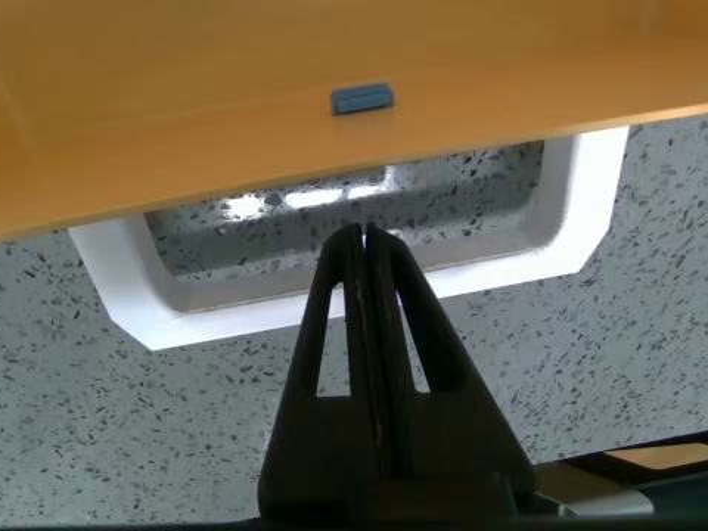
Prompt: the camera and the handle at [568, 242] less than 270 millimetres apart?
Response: yes

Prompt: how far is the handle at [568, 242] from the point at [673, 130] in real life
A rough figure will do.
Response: approx 67 millimetres

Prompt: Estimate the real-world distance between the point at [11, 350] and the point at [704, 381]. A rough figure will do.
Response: Close to 303 millimetres.

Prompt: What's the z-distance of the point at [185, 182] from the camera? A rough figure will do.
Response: It's 90 millimetres away.

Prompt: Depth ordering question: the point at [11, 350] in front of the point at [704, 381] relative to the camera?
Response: yes

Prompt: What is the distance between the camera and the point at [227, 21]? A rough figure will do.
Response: It's roughly 127 millimetres from the lens.

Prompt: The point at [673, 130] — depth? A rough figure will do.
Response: Roughly 171 millimetres.

